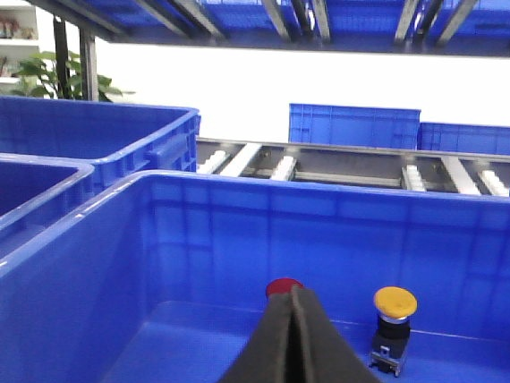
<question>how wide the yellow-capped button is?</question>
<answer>38 mm</answer>
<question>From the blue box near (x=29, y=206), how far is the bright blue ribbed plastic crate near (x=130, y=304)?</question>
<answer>138 mm</answer>
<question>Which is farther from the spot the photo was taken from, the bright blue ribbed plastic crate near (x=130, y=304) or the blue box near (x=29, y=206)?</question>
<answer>The bright blue ribbed plastic crate</answer>
